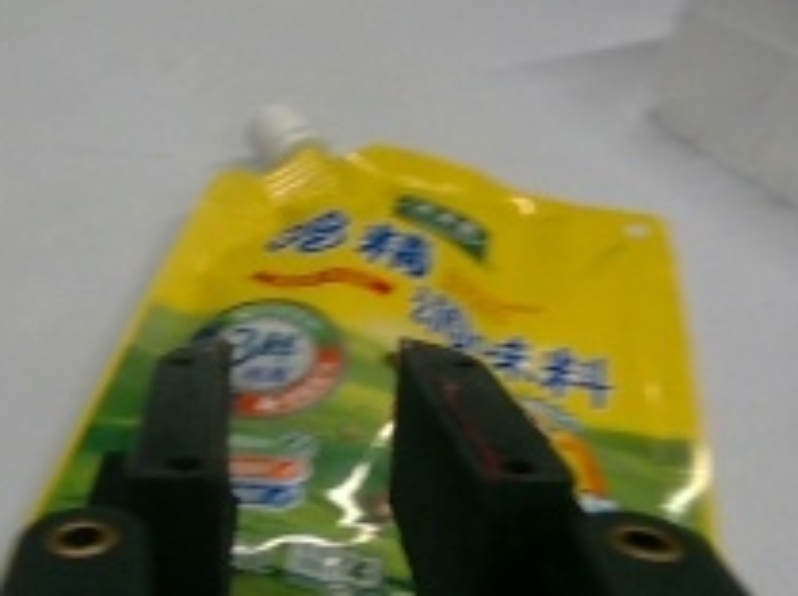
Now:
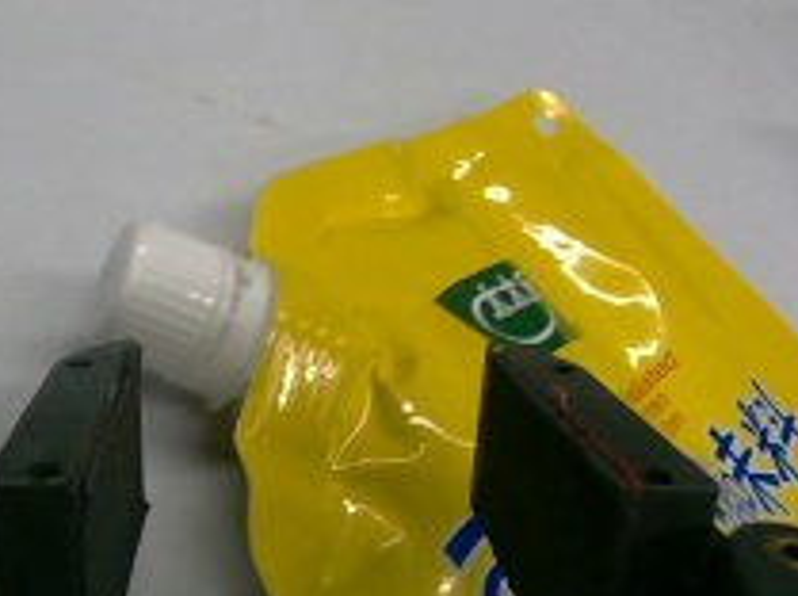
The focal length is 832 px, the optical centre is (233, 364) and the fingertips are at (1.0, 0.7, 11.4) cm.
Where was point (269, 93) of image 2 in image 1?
[161, 140]
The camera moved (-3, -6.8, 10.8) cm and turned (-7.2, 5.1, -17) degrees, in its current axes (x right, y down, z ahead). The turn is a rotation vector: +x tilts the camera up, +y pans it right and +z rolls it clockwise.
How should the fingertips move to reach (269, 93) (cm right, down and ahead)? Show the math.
Same point in image 1: (161, 140)
Lens distortion: small
With the camera's turn undone = (161, 140) rotated by (7.2, -5.1, 17) degrees = (170, -1)
Shift in x = 170 - 269 = -99 px
Pixels from centre = 170 - 233 = -63 px
Depth = (focal length × move right - pixels from centre × move ahead) / shift = (832 × (-3) - (-63) × 10.8) / (-99) = (-2496 - (-680.4)) / (-99) = -1815.6 / (-99) = 18.3 cm
Right of the camera = (x - centre x) × depth / focal length = (269 - 233) × 18.3 / 832 = 0.8 cm
Down from the camera = (y - centre y) × depth / focal length = (93 - 364) × 18.3 / 832 = -6.0 cm
From the fingertips = (right, down, depth) - fingertips = (0.8, -6.0, 18.3) - (1.0, 0.7, 11.4) = (-0.2, -6.7, 6.9) cm
Between the fingers? no
